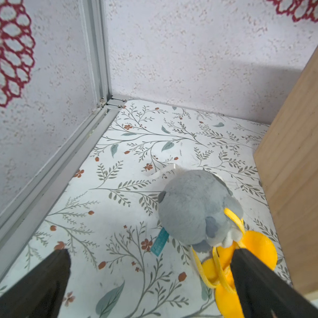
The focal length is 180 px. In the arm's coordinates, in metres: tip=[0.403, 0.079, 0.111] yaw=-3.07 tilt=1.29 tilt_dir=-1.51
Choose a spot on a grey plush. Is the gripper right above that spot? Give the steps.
Grey plush: pixel (194, 206)
Spot straight below the gripper: (149, 301)
Error right in the picture ~ 0.041 m
Error up in the picture ~ 0.063 m
Picture right, in the arm's axes = (cos(yaw), sin(yaw)) = (cos(-3.07), sin(-3.07)) = (-0.997, -0.072)
Picture up, in the arm's axes = (-sin(yaw), cos(yaw)) = (0.072, -0.997)
Move = error right * picture right + error up * picture up = 0.041 * (-0.997, -0.072) + 0.063 * (0.072, -0.997) = (-0.036, -0.066) m
New position = tip + move = (0.403, 0.079) + (-0.036, -0.066) = (0.367, 0.013) m
Length of the move = sqrt((-0.036)**2 + (-0.066)**2) = 0.075 m
Lined up (within 0.02 m)? 0.075 >= 0.02, so no
